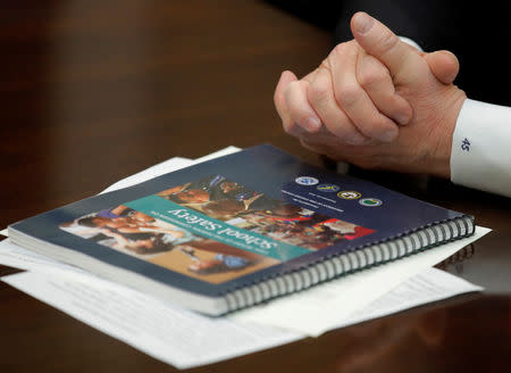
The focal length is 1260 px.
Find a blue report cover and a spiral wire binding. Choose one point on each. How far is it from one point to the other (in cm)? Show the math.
Blue report cover: at (234, 223), depth ≈ 97.2 cm
Spiral wire binding: at (349, 262), depth ≈ 92.3 cm
Difference in the image plane ≈ 8.9 cm
Depth difference = 97.2 − 92.3 = 4.9 cm
Distance = √(difference in the image plane² + depth difference²) = √(8.9² + 4.9²) = 10.2 cm
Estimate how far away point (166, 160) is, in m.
1.155
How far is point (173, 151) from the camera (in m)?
1.184
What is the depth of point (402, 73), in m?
1.123
